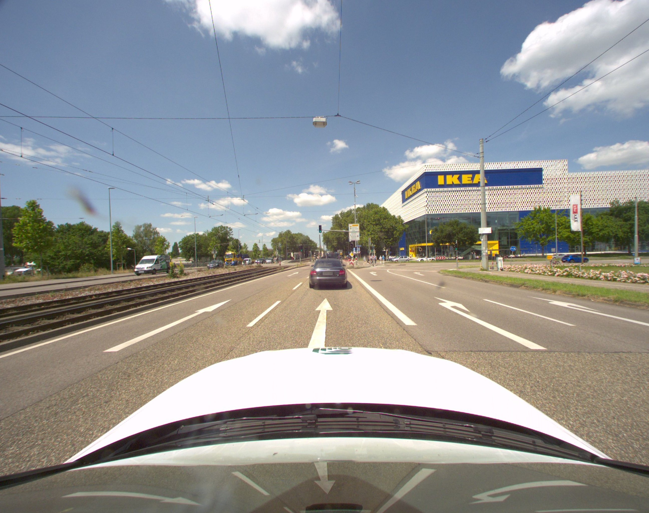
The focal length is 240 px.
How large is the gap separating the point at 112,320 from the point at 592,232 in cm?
10062

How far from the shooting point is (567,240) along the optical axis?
68.9 metres

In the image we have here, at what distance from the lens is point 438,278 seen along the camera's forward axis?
1567cm

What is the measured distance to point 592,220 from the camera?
64473mm

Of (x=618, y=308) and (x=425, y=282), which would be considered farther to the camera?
(x=425, y=282)

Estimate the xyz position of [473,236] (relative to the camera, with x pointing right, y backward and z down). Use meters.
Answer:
(38.42, -64.42, -4.77)

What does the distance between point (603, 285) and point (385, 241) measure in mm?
66296

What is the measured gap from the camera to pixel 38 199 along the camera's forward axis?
2146cm

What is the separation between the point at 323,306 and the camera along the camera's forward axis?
24.1 feet

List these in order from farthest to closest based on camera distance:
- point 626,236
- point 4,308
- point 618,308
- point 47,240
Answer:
point 626,236
point 47,240
point 4,308
point 618,308

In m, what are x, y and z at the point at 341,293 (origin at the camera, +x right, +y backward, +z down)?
(0.49, -9.87, 1.55)

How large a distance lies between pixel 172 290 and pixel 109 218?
32.1 metres

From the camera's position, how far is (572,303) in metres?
7.49

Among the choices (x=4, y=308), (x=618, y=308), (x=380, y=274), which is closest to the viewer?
(x=618, y=308)

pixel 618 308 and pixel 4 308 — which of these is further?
pixel 4 308

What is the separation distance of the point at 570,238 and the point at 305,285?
90426mm

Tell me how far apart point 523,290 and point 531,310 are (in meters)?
4.92

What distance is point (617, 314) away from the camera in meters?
6.04

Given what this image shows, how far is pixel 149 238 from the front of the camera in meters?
79.0

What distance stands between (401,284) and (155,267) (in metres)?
32.6

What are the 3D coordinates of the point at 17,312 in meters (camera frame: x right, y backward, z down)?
(-11.06, -8.62, 2.01)

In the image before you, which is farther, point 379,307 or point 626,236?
point 626,236

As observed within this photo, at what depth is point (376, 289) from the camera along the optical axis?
10843 mm
